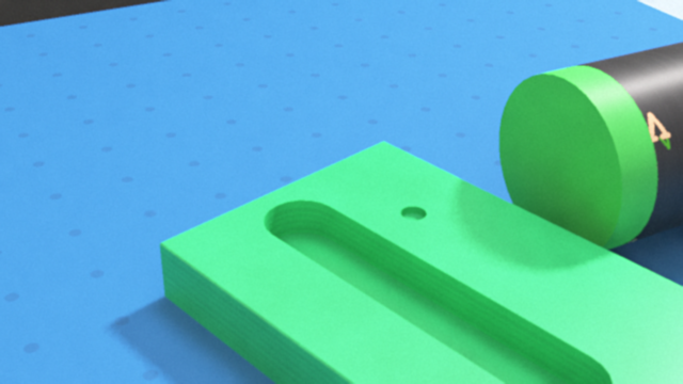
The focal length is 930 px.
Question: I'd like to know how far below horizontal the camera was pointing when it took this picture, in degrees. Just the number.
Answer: 31

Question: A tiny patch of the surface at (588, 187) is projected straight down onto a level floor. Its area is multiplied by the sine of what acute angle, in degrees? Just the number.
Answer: 0

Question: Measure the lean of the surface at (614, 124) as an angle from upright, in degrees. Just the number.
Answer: 49

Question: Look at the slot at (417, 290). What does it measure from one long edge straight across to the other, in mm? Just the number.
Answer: 26

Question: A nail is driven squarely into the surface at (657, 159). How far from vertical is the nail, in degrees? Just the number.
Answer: 64

